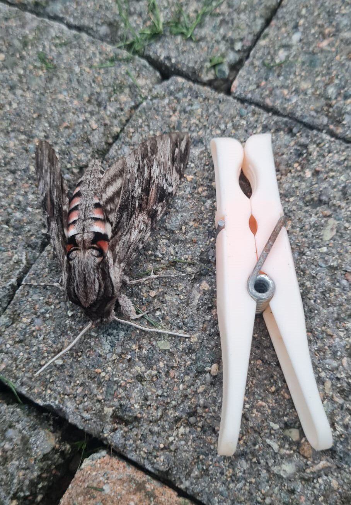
Which has the bigger maximum extent, the plastic clothespin arm at (234, 287) or the clothespin metal spring at (262, 280)?
The plastic clothespin arm
What's the distance to the plastic clothespin arm at (234, 287) from the camera position?
About 4.3 inches
How far is the plastic clothespin arm at (234, 287) located from the clothespin metal spring at (262, 280)?
About 0.3 inches
What is the true length of the white clothespin at (276, 282), not its size in pixels?
About 2.9 inches
